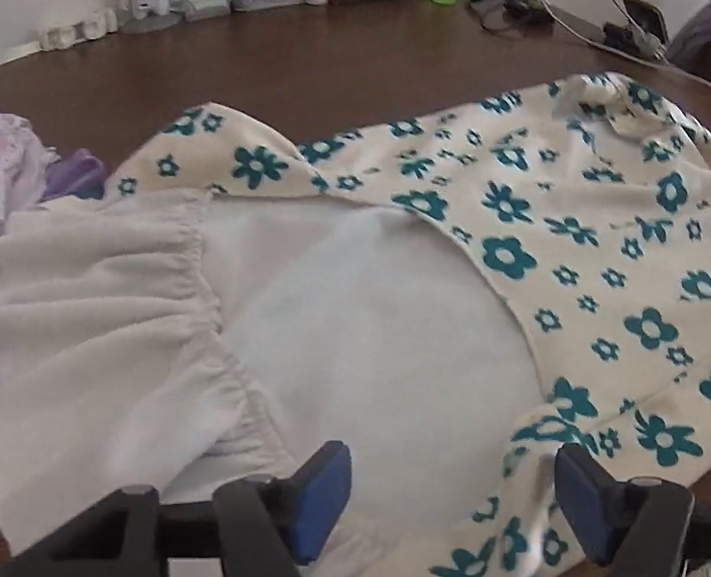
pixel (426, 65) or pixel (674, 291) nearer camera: Pixel (674, 291).
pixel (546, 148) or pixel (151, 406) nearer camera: Pixel (151, 406).
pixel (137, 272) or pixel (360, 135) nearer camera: Pixel (137, 272).
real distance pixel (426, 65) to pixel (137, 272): 36.4 centimeters.
